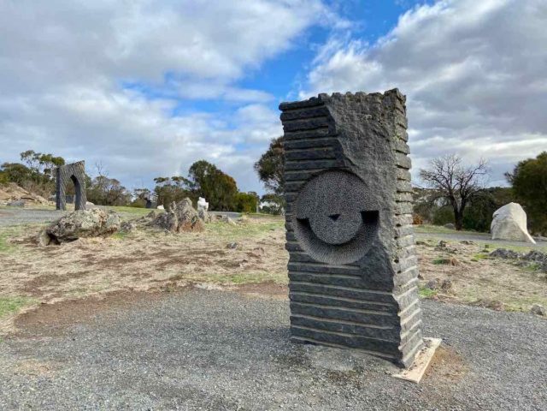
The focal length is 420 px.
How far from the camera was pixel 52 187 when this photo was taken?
35844mm

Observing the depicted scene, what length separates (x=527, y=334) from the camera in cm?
589

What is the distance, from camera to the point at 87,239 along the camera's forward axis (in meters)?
13.0

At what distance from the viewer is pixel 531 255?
12719 millimetres

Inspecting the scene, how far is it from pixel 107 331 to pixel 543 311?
6.96 m

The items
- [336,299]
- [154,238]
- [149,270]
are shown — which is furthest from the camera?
[154,238]

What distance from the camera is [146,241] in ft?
45.3

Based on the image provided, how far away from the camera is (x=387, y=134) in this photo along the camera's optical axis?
14.8 ft

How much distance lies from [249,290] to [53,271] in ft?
16.3

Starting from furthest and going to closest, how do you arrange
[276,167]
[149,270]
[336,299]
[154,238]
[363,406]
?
[276,167]
[154,238]
[149,270]
[336,299]
[363,406]

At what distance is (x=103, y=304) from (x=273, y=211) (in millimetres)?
28446

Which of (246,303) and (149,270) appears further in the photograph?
(149,270)

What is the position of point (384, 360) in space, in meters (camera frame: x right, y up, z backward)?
(1.20, -1.67, -4.57)

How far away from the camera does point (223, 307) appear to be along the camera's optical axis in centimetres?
722

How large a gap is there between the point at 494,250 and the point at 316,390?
12.5 metres

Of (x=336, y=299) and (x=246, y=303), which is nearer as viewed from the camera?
(x=336, y=299)

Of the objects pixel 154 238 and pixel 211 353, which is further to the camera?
pixel 154 238

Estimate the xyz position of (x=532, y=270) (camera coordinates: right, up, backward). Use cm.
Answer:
(694, -173, -1131)

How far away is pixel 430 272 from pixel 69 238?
34.1ft

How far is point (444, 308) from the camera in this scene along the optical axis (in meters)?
7.35

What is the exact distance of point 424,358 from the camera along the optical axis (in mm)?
4816

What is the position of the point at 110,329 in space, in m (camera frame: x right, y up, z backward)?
(-2.33, -1.77, -6.05)

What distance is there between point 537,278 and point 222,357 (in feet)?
29.5
